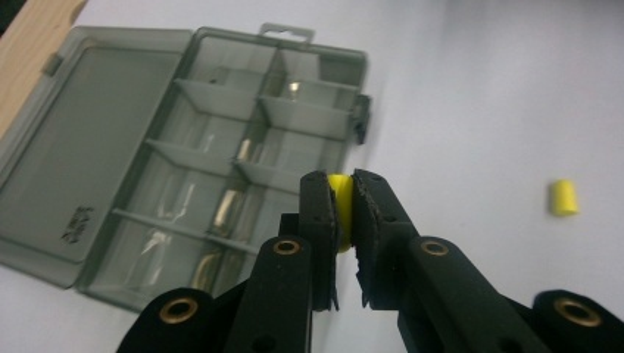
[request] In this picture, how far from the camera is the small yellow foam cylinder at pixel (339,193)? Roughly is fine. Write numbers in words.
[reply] ten centimetres
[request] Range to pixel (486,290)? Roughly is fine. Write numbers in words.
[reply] six centimetres
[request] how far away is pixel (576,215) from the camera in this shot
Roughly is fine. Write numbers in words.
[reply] twenty-two centimetres
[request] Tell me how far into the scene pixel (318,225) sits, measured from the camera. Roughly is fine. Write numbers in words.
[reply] seven centimetres
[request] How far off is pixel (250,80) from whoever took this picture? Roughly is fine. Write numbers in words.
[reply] twenty-seven centimetres
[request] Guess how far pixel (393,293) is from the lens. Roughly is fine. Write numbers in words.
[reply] eight centimetres
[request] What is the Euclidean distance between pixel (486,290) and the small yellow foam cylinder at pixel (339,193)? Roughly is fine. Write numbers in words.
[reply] five centimetres
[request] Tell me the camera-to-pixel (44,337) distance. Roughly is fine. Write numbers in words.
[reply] twenty-one centimetres
